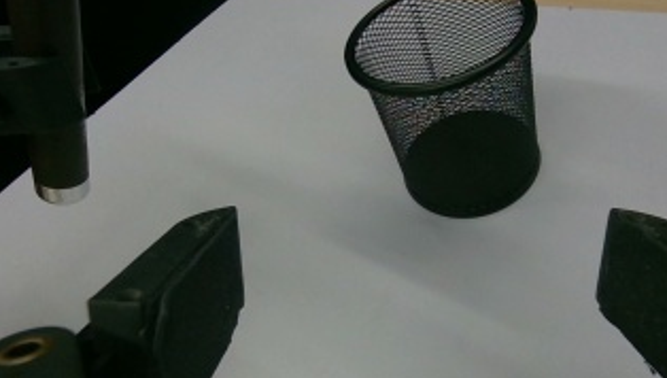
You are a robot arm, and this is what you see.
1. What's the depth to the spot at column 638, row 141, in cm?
24.3 centimetres
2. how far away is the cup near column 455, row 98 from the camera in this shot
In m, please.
0.192 metres
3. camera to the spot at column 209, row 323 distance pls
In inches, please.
3.1 inches
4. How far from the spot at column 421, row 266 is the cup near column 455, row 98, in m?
0.098 metres
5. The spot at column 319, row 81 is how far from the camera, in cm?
39.6 centimetres
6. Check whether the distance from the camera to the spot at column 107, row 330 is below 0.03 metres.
no
